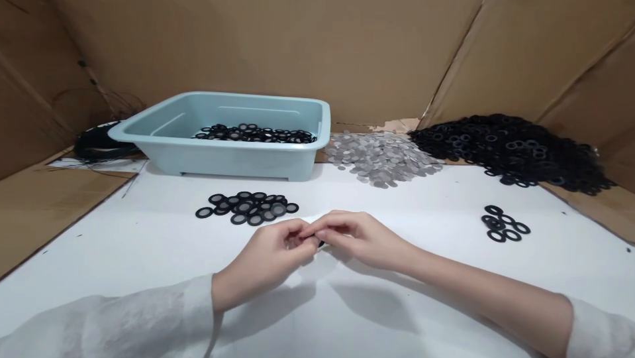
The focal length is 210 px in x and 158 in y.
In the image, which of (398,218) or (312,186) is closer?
(398,218)

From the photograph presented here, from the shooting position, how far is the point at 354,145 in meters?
0.487

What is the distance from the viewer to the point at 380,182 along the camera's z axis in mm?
413

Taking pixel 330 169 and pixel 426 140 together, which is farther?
pixel 426 140

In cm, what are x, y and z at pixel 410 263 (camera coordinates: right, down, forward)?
(8.6, 10.2, 20.6)

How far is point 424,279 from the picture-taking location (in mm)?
208

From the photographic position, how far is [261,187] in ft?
1.249

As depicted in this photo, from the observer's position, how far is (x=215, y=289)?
205 millimetres

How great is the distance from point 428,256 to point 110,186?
0.477m

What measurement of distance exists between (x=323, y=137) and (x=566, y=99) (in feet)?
2.224

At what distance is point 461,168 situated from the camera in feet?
1.536

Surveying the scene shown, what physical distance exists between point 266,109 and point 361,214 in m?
0.401

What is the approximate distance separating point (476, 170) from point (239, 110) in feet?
1.877

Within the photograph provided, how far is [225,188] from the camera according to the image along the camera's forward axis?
0.373m

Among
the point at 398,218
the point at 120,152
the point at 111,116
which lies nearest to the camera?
the point at 398,218

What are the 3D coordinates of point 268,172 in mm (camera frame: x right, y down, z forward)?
(-87, -16, 384)

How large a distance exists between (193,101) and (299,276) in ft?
1.547

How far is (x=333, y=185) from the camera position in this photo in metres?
0.399

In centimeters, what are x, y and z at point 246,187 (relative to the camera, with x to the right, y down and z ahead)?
(-12.3, 1.8, 37.5)

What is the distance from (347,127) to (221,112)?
0.315 meters

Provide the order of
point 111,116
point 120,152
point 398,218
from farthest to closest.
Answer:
point 111,116
point 120,152
point 398,218

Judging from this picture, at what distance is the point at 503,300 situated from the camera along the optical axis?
19.9 cm
